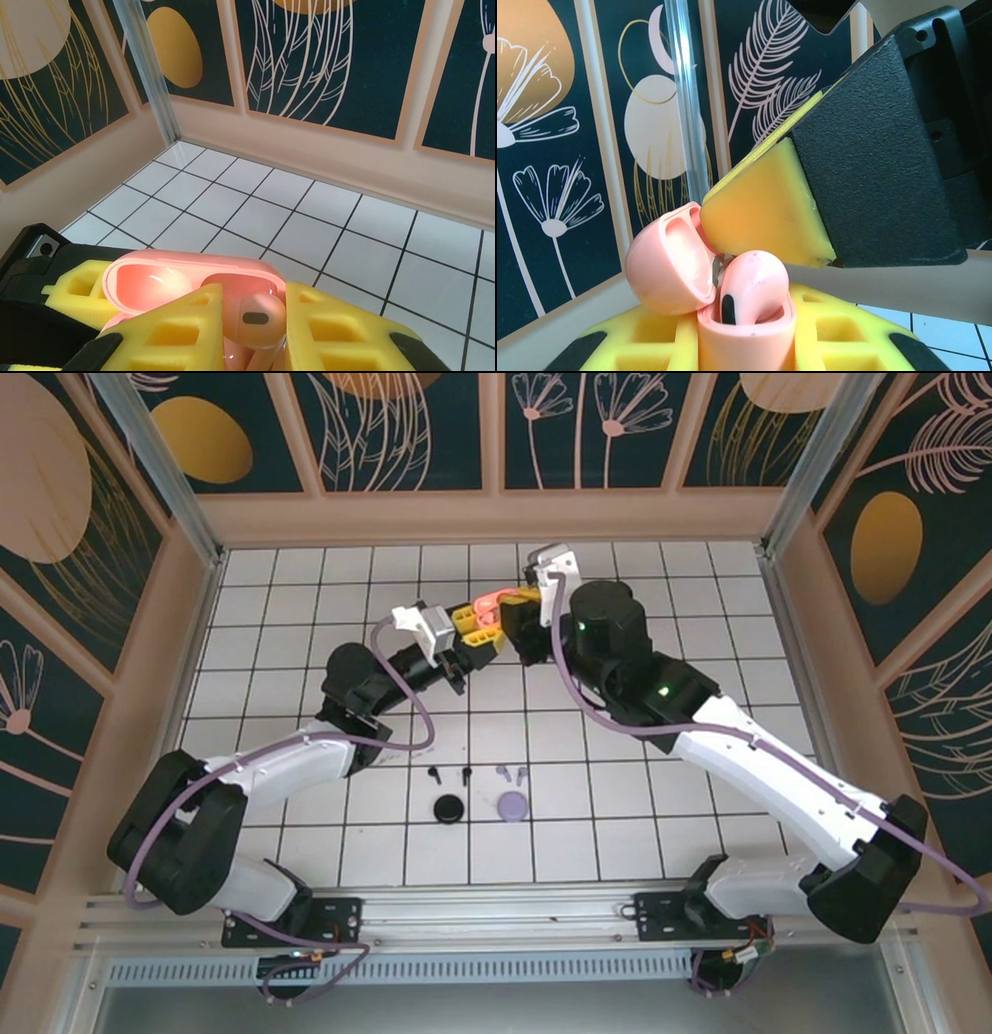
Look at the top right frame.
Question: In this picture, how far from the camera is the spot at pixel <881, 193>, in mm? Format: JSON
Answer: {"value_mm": 73}

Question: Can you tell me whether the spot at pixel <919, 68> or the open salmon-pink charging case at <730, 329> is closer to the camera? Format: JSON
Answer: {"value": "open salmon-pink charging case at <730, 329>"}

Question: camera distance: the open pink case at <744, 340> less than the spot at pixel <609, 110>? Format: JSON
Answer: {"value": true}

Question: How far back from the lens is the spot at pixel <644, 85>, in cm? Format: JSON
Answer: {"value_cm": 69.5}

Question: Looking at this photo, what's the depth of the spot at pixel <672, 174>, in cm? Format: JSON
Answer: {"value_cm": 77.9}

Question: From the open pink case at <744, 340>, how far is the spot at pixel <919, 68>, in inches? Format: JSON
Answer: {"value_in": 3.2}

